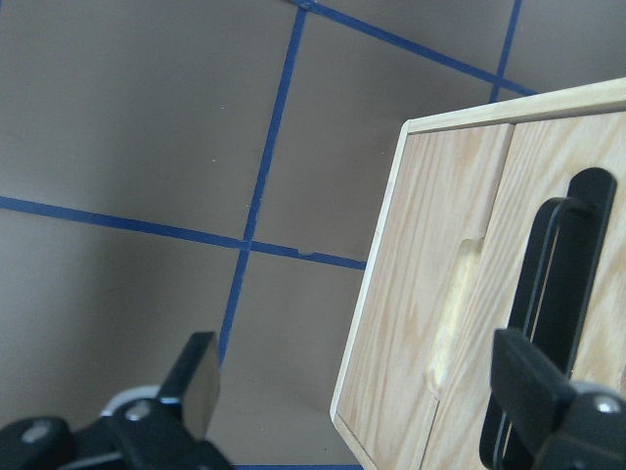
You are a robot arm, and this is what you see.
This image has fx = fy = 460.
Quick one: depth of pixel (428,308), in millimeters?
roughly 382 mm

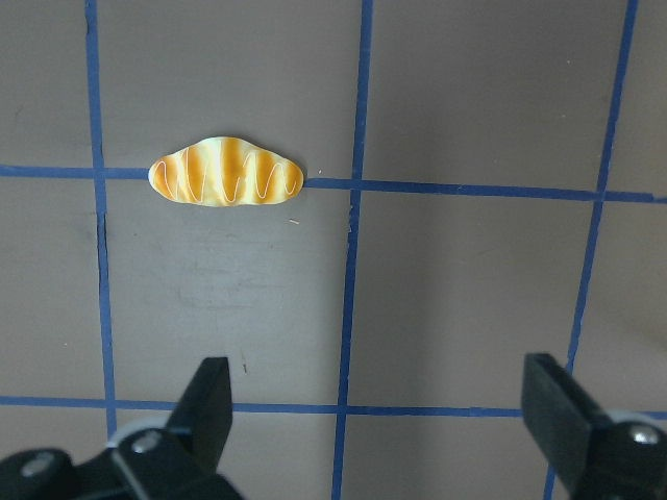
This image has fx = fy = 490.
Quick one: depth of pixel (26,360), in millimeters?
roughly 491 mm

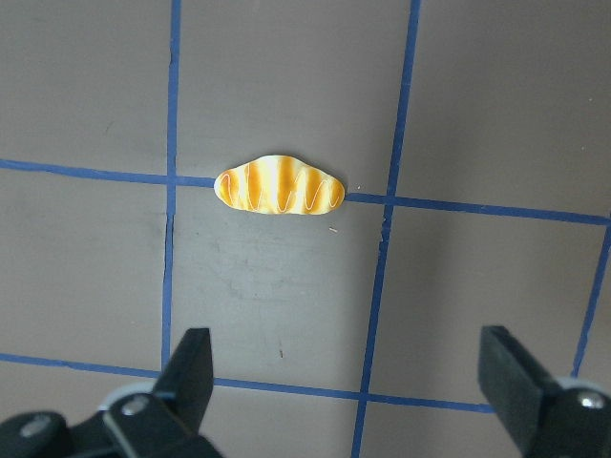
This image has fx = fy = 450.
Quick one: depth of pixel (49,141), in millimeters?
roughly 486 mm

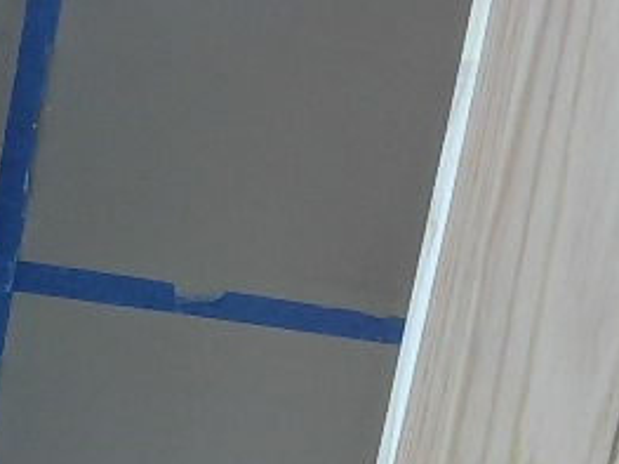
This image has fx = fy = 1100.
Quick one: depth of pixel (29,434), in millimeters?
roughly 351 mm

